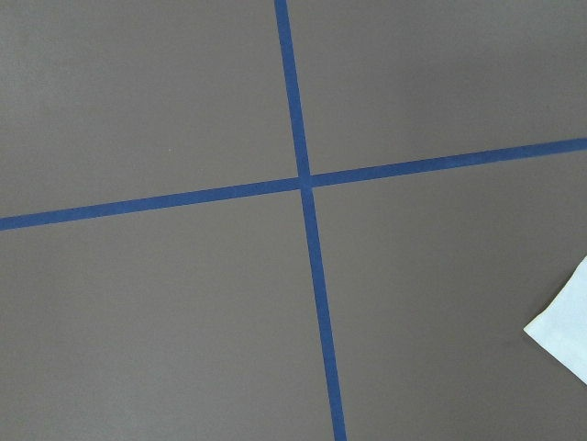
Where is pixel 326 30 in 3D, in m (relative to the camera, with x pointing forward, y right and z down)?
(0.345, 0.026, -0.155)

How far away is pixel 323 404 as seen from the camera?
0.35m

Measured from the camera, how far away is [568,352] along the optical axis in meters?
0.35

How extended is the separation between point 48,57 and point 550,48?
409 mm

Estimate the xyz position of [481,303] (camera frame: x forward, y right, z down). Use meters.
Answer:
(0.348, 0.153, 0.066)

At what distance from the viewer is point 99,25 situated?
1.132 ft

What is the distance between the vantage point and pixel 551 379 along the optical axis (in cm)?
34.9

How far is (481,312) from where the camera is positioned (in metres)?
0.35

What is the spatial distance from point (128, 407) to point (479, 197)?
334 mm

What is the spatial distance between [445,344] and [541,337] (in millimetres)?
79

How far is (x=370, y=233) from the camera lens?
34.8 centimetres

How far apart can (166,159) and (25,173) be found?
116mm

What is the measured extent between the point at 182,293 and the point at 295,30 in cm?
23.2

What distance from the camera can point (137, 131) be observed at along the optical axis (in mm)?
346

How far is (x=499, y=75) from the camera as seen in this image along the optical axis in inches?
13.60

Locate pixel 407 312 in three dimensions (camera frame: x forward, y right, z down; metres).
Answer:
(0.348, 0.093, 0.073)

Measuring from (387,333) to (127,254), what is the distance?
222mm

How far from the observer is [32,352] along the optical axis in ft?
1.15
